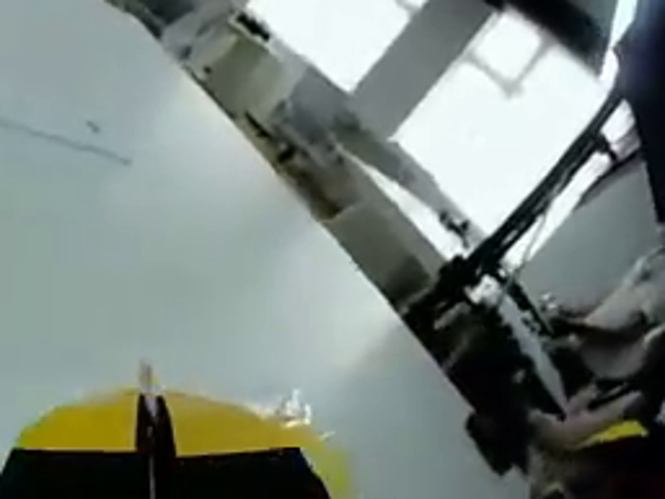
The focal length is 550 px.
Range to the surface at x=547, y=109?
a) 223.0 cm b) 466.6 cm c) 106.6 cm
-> b)
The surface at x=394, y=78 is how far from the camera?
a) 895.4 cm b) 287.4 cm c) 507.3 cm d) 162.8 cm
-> c)
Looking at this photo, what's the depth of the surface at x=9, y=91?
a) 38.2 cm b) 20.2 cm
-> a)
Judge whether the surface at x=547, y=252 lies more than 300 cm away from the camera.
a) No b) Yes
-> b)
